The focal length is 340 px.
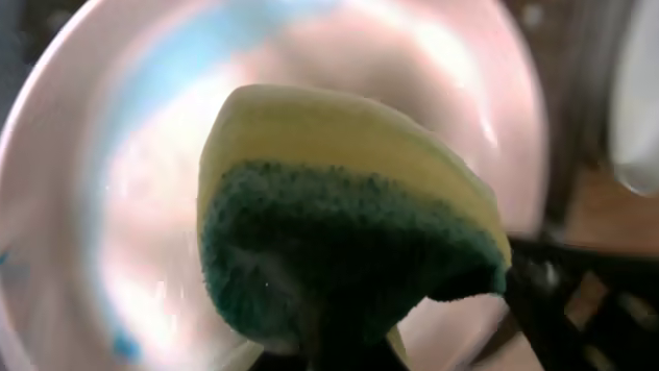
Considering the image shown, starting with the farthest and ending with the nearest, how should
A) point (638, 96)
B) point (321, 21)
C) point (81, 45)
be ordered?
point (638, 96), point (321, 21), point (81, 45)

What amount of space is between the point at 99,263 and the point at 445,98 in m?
0.136

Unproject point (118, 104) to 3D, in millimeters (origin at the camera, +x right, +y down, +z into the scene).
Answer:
(-58, -22, 92)

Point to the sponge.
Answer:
(342, 238)

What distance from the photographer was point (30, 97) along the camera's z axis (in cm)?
8.3

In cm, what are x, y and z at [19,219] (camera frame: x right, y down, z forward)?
(-8.1, 0.9, 8.8)

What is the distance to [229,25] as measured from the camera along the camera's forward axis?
0.328 ft

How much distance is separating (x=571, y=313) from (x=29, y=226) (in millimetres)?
183

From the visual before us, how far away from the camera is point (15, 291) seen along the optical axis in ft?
0.300

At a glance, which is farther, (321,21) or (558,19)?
(558,19)

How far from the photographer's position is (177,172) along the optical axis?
104mm

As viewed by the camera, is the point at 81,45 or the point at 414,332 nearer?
the point at 81,45

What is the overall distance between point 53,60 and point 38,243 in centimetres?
4.9

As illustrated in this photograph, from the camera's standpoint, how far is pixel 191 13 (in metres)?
0.094

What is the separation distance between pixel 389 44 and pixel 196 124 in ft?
0.245

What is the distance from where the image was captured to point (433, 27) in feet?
0.416

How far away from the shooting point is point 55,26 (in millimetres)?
82

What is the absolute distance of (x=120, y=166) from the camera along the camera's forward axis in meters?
0.096
